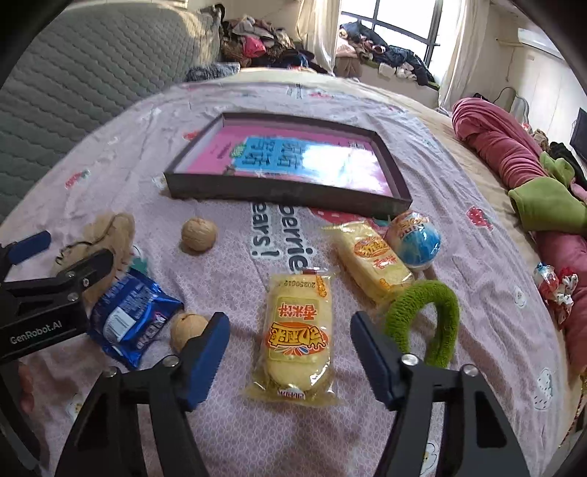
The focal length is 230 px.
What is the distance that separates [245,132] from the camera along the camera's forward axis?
1.176 ft

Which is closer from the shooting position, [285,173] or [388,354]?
[388,354]

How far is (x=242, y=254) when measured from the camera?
198 millimetres

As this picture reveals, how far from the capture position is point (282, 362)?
0.112m

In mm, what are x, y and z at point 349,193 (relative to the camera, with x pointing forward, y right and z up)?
(233, 63, 69)

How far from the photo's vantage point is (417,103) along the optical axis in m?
1.077

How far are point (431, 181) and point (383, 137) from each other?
15.8 cm

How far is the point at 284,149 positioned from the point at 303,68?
1.686m

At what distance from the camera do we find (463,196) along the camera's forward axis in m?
0.320

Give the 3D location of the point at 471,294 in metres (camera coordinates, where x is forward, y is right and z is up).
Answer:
(0.188, 0.199, -0.041)

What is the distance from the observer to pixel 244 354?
0.139 metres

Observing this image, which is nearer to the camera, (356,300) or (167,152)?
(356,300)

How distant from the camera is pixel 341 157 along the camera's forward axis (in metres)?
0.331

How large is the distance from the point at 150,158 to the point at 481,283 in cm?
50.7

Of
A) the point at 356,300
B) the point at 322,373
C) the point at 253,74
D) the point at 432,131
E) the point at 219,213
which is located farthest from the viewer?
the point at 253,74

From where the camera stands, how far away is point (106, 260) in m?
0.119

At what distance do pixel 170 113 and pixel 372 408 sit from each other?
65.8 cm

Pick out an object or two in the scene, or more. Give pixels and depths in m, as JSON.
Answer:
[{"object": "blue ball", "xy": [415, 239], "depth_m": 0.174}, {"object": "shallow dark box", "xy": [286, 191], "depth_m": 0.240}, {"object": "green scrunchie", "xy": [426, 316], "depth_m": 0.166}, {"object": "yellow cake packet", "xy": [297, 330], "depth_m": 0.124}]
